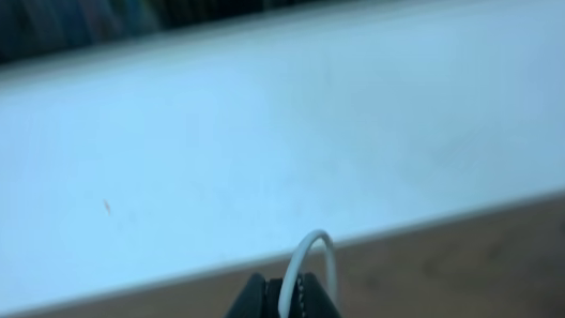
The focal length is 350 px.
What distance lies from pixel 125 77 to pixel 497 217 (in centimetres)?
62.0

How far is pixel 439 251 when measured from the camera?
54.4 centimetres

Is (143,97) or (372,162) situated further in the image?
(372,162)

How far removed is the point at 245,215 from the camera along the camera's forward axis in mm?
573

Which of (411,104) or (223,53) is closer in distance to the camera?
(223,53)

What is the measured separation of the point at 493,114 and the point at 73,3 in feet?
2.079

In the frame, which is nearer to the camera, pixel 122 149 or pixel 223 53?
pixel 223 53

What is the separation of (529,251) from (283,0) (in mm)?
521

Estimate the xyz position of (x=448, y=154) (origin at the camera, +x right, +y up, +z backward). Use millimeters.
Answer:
(273, 7, -570)

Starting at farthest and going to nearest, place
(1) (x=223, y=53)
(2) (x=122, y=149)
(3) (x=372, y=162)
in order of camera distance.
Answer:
(3) (x=372, y=162), (2) (x=122, y=149), (1) (x=223, y=53)

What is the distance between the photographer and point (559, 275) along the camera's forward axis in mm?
468

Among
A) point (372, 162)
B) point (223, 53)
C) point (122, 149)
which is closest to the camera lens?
point (223, 53)

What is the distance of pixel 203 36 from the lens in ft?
1.498

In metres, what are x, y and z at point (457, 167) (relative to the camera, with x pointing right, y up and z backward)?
(0.295, -0.015, -0.582)

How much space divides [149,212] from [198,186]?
0.300 ft

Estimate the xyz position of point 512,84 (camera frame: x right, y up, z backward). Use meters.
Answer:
(0.351, 0.114, -0.529)

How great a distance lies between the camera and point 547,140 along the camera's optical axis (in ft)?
1.913

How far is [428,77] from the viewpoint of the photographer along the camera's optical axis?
50.7 centimetres

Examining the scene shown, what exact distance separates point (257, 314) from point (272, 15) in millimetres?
461

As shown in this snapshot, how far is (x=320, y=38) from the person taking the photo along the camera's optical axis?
18.31 inches

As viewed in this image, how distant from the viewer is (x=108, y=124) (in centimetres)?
48.1

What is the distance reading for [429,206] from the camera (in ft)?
2.002

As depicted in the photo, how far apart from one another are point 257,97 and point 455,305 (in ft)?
1.274
